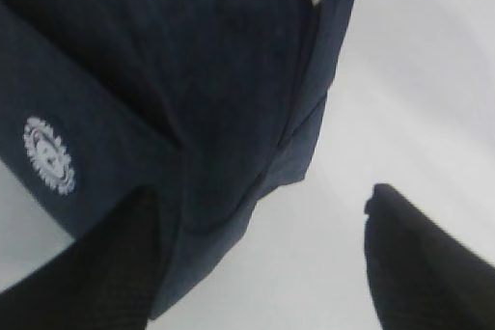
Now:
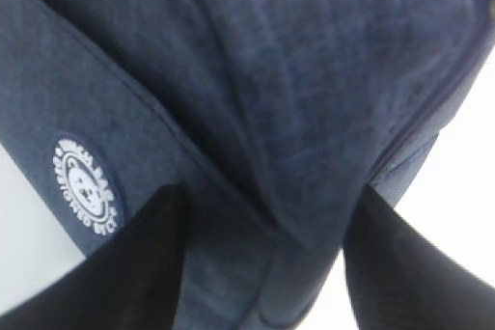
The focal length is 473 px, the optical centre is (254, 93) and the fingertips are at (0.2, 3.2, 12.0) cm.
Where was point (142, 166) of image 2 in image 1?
[88, 129]
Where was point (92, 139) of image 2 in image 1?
[51, 113]
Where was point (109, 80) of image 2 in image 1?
[58, 65]
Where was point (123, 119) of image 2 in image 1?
[71, 94]
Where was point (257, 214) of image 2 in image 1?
[172, 146]
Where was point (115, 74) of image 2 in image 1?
[61, 59]
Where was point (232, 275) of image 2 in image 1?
[164, 198]
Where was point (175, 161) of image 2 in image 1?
[110, 120]
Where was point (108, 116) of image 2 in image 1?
[61, 93]
